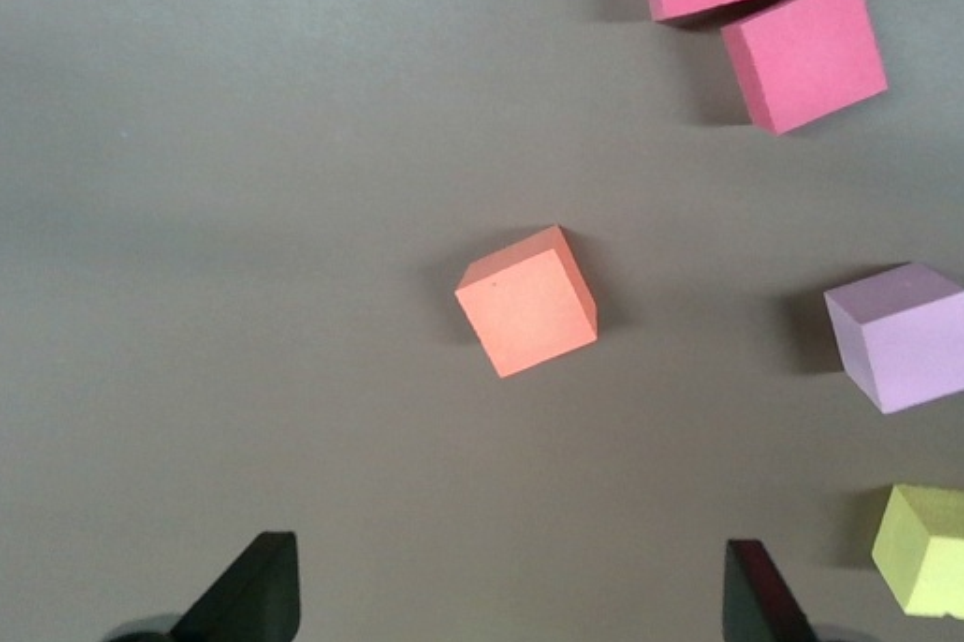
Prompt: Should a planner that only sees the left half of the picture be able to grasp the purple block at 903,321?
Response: no

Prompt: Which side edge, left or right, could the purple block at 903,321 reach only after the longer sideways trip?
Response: left

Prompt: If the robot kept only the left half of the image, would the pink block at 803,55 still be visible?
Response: no

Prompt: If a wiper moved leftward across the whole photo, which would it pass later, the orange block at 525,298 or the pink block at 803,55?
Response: the orange block

